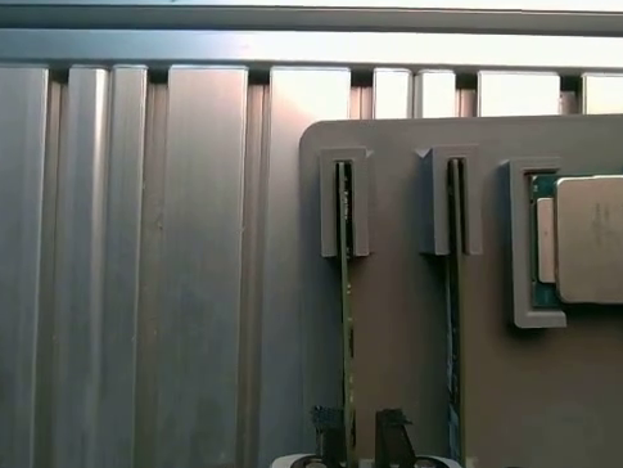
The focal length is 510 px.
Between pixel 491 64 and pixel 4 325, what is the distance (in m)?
0.21

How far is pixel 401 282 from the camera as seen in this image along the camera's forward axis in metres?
0.18

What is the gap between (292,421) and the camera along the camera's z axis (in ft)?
0.62

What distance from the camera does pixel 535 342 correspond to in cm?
17.9

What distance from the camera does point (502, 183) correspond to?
0.588ft

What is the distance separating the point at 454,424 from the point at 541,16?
0.16 meters

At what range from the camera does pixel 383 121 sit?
186 mm

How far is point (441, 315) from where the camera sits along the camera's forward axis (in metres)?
0.18

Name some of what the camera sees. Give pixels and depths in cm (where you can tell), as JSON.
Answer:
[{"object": "grey fixture plate", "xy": [592, 413], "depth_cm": 17.7}, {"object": "square silvery CPU", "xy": [612, 239], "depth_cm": 16.4}, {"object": "ram", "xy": [347, 286]}, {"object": "ribbed aluminium counter", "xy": [118, 296], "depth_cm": 19.9}]

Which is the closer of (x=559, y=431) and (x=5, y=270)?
(x=559, y=431)

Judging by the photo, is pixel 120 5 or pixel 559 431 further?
pixel 120 5

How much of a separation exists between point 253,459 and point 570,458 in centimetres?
11.6

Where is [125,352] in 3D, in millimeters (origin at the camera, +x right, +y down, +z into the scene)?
(-71, 46, 198)

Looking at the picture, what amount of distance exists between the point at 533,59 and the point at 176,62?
5.45 inches

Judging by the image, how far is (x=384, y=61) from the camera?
19.3 centimetres

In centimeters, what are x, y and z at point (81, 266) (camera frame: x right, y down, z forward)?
(-8.9, 1.3, 20.0)

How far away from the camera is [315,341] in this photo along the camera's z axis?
0.620ft
